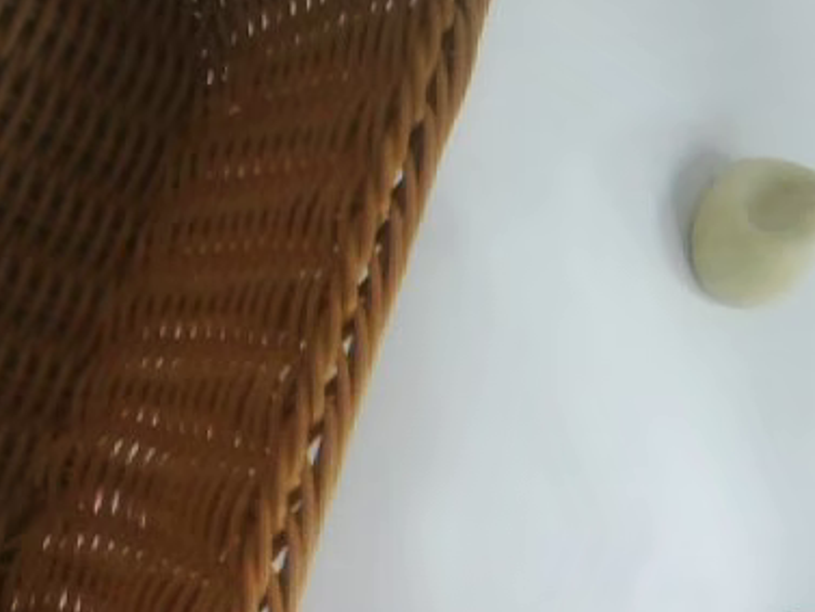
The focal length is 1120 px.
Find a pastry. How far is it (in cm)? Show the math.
Location: (759, 228)
Edges: (702, 203), (814, 259)
Size in pixels = √((814 − 702)² + (259 − 203)²) = 125 px
Actual size ≈ 4.9 cm
Depth = focal length × actual size ÷ size in pixels = 1120 × 4.9 ÷ 125 = 43.9 cm
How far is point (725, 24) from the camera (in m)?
0.465
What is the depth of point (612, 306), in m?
0.431
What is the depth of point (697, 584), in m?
0.474
